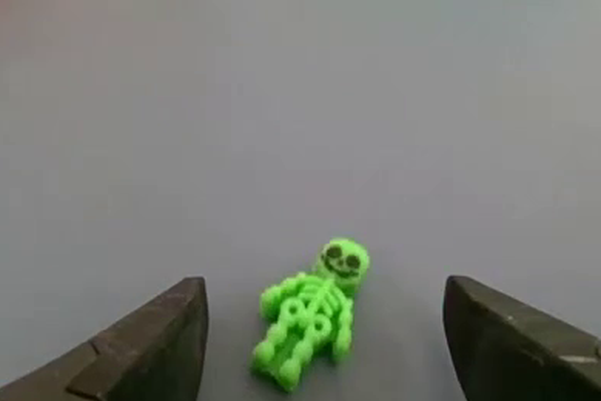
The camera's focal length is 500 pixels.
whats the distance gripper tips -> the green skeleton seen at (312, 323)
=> 0.3in
